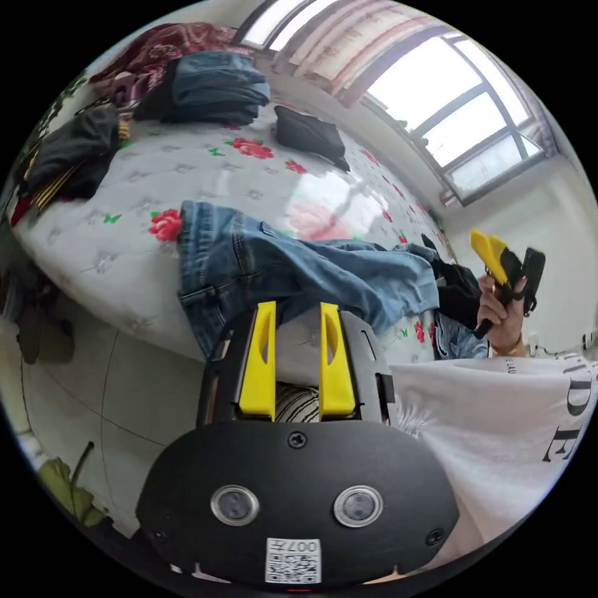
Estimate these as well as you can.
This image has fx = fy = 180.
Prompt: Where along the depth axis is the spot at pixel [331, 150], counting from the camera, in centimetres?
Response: ~54.8 centimetres.

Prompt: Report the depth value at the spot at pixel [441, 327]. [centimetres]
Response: ~60.6 centimetres.

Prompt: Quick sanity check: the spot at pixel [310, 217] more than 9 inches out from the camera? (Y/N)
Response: Y.

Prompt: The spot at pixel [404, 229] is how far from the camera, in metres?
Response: ~0.778 metres.

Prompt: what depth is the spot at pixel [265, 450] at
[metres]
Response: ~0.043 metres.

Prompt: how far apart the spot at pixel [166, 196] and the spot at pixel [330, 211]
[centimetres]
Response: ~41.3 centimetres.

